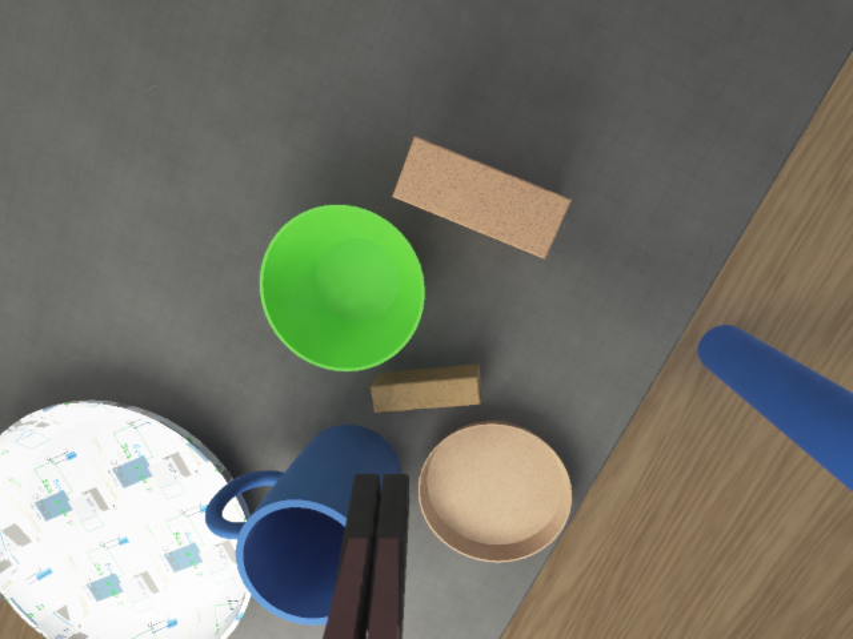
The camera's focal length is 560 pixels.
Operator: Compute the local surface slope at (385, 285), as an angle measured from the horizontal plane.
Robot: roughly 0 degrees
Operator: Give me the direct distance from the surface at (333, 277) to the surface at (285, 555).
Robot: roughly 17 cm
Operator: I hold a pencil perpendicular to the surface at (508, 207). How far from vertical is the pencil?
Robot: roughly 0 degrees
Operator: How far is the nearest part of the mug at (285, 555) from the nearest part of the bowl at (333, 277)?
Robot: roughly 5 cm
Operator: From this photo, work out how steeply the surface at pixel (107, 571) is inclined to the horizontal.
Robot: roughly 0 degrees
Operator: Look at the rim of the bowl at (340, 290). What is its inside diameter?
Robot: roughly 9 cm
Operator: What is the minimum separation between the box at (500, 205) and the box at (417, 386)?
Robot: roughly 8 cm
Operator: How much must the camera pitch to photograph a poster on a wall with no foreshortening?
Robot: roughly 75 degrees
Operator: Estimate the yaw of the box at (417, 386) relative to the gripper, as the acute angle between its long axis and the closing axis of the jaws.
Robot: roughly 8 degrees
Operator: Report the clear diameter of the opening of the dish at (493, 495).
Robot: roughly 10 cm
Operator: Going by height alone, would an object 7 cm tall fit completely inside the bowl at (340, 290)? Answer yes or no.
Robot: no
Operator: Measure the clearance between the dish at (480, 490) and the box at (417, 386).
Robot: roughly 2 cm
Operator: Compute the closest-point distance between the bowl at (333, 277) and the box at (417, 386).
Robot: roughly 2 cm
